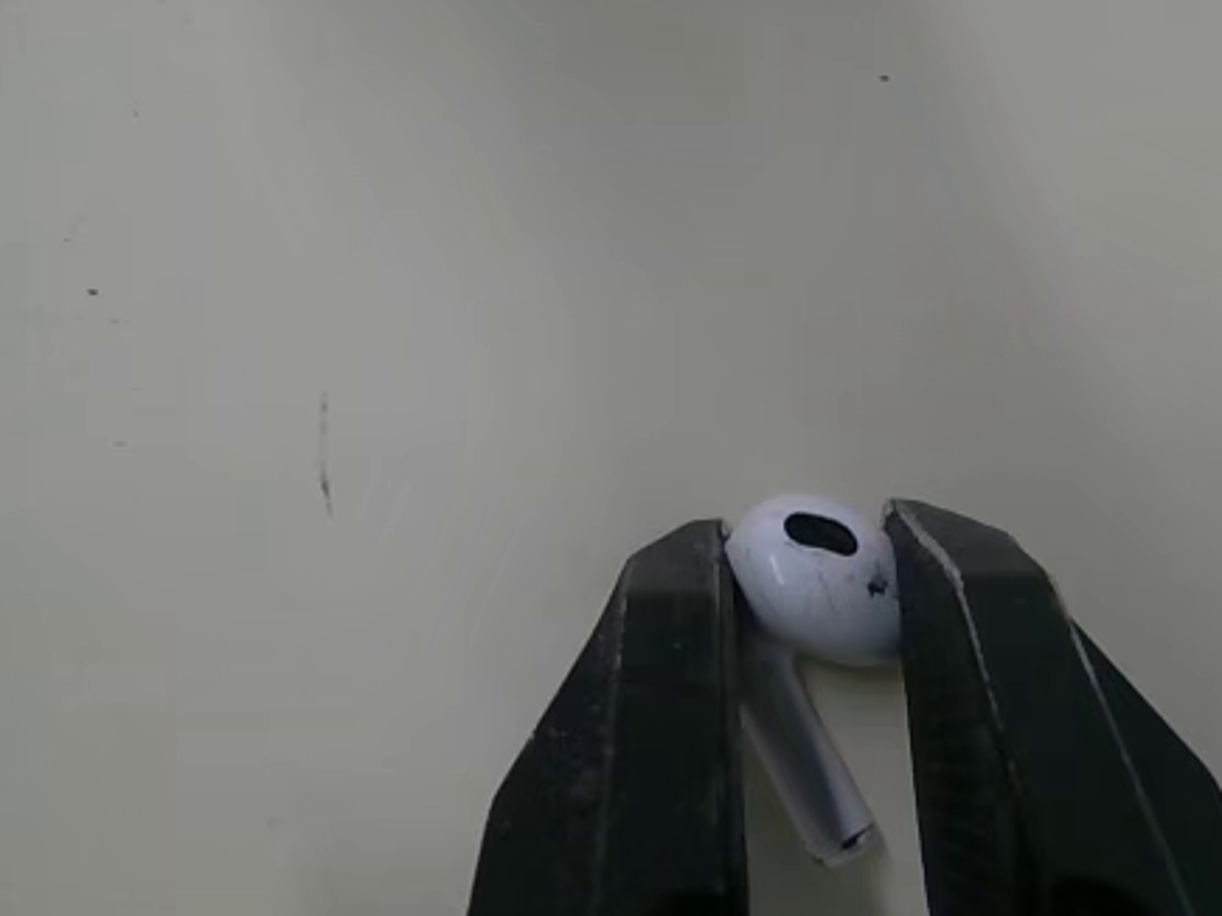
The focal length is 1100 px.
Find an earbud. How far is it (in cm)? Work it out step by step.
Position in the image: (813, 563)
Opposite edges: (806, 494), (838, 864)
Apparent size = √((838 - 806)² + (864 - 494)²) = 371 px
Physical size ≈ 3.2 cm
Depth = focal length · physical size / apparent size = 1100 · 3.2 / 371 = 9.5 cm
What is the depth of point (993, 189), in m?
0.118
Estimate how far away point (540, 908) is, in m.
0.061
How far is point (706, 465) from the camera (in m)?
0.107
